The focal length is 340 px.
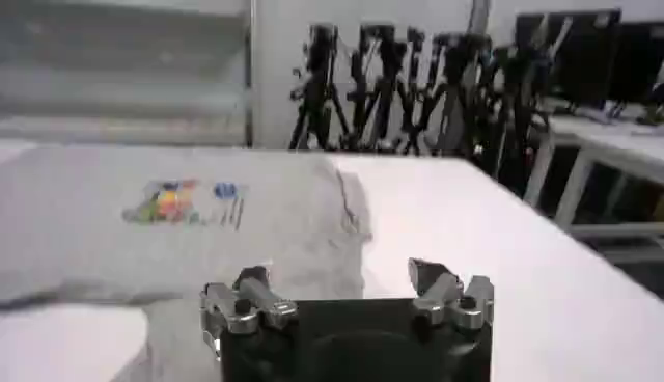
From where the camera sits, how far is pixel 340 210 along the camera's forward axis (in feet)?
1.434

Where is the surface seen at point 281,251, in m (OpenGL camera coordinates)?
(-0.055, -0.055, -0.348)

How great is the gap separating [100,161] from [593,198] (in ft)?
7.181

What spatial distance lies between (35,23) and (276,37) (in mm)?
828

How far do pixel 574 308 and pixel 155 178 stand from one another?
1.664ft

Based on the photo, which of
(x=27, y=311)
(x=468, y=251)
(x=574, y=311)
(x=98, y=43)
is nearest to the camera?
(x=27, y=311)

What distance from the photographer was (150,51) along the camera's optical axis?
49.08 inches

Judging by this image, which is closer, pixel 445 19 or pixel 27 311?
pixel 27 311

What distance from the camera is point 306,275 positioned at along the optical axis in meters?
0.318

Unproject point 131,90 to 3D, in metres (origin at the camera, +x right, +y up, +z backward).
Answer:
(-0.771, 0.401, -1.281)

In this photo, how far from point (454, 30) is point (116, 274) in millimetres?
1804

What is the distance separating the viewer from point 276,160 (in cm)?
56.6

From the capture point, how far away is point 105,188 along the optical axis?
1.393 feet

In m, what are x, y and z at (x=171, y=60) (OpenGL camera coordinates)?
(-0.615, 0.511, -1.274)

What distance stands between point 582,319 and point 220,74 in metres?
1.356

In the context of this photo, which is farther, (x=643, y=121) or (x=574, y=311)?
(x=643, y=121)

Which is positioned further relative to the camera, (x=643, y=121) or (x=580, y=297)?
(x=643, y=121)

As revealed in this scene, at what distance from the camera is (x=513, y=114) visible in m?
1.304

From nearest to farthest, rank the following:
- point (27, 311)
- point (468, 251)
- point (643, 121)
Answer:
point (27, 311)
point (468, 251)
point (643, 121)

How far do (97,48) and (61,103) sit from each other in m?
0.237

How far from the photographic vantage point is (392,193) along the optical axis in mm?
496

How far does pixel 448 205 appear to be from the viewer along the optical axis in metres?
0.479

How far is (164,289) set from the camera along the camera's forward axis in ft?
0.935
